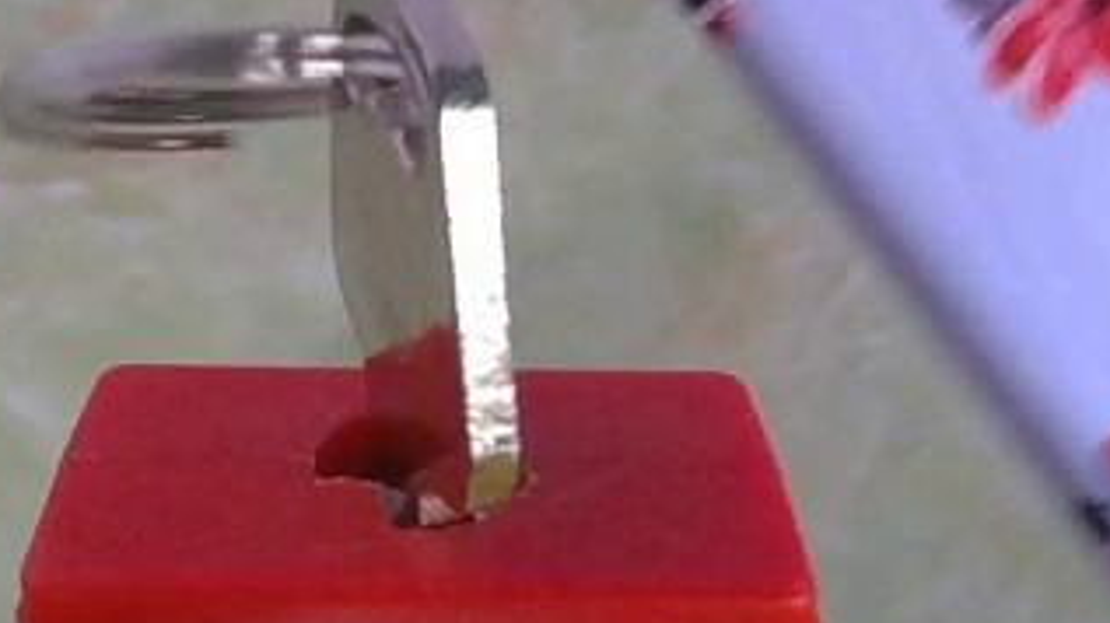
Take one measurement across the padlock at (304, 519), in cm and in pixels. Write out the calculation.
True span ≈ 3.8 cm
Edges: (36, 530), (785, 500)
Apparent span = √((785 - 36)² + (530 - 500)²) = 750 px
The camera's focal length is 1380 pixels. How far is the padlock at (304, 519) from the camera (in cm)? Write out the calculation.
Depth = focal length · true span / apparent span = 1380 · 3.8 / 750 = 7.0 cm
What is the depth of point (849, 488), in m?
0.54
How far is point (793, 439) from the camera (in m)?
0.54
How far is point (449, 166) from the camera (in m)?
0.07
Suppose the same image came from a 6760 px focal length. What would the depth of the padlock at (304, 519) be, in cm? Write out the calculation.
Depth = focal length · true span / apparent span = 6760 · 3.8 / 750 = 34.3 cm
